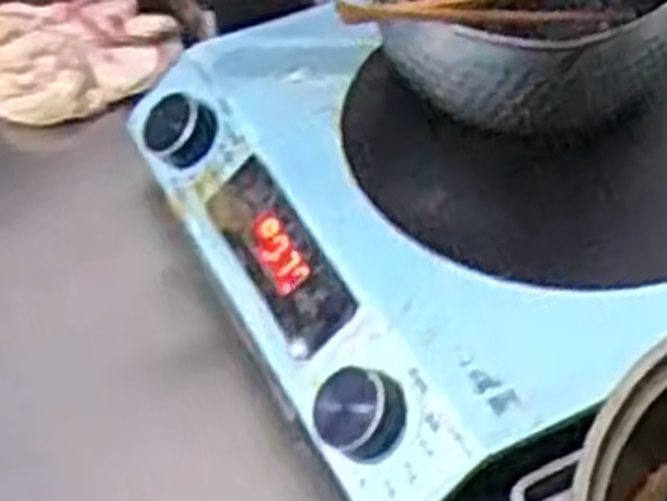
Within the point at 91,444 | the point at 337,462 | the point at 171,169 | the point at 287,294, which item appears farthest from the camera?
the point at 91,444

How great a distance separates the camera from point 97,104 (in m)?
0.829

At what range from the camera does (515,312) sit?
0.611 meters

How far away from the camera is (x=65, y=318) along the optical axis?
0.939m

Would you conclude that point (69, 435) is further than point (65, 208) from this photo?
Yes

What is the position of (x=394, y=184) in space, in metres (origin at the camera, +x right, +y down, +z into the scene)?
(0.033, -0.036, 0.696)

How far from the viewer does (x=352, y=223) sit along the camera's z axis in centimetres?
67.3

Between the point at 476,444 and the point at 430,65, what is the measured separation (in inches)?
7.91

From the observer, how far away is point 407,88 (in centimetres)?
67.4

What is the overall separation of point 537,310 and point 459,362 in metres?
0.045

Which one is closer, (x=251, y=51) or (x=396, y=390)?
(x=396, y=390)

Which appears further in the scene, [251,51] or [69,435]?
[69,435]

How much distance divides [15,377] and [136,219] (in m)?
0.229

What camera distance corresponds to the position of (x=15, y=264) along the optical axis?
0.930 meters

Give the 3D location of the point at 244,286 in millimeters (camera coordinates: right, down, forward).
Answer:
(-46, 18, 677)

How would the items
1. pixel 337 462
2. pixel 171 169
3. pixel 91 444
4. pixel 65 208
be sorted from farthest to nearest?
pixel 91 444, pixel 65 208, pixel 171 169, pixel 337 462

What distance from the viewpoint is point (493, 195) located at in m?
0.701

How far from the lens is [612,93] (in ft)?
2.246

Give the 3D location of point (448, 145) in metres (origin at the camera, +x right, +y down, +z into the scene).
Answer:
(0.062, -0.057, 0.692)

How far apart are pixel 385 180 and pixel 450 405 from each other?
0.157 m

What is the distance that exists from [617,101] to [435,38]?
0.382 ft

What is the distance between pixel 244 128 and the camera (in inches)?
28.59
